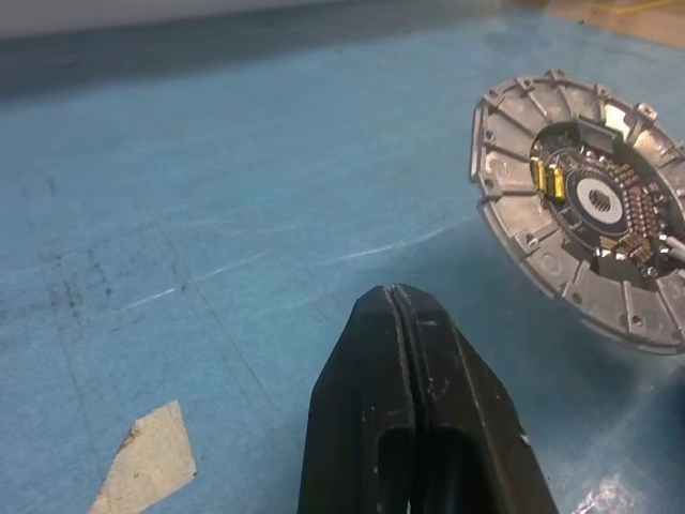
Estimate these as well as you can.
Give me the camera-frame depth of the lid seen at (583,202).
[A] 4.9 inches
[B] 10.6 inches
[A]
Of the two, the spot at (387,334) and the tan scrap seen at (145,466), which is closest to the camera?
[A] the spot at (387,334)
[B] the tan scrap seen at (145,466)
[A]
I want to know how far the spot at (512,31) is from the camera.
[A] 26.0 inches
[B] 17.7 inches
[B]
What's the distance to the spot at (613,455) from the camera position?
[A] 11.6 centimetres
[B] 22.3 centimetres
[A]
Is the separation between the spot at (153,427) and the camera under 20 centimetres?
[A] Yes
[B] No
[A]
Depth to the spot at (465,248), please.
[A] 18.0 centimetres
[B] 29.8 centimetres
[A]
